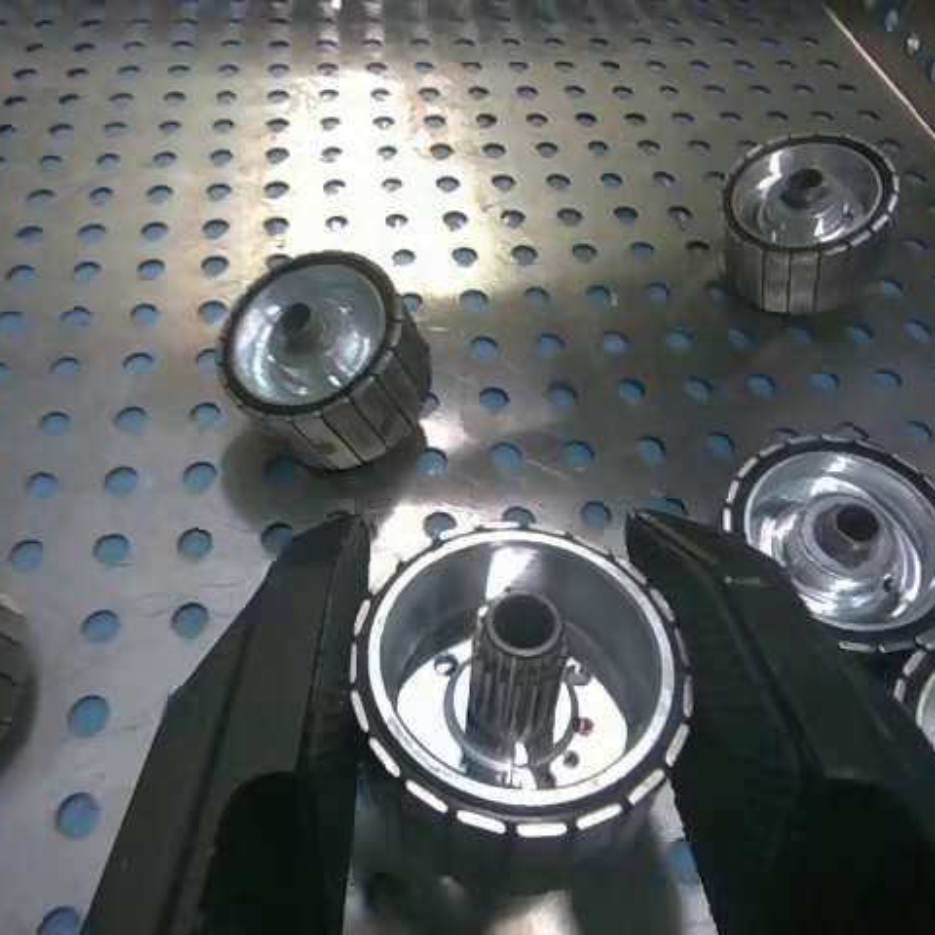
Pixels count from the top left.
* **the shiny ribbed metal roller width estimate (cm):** 3
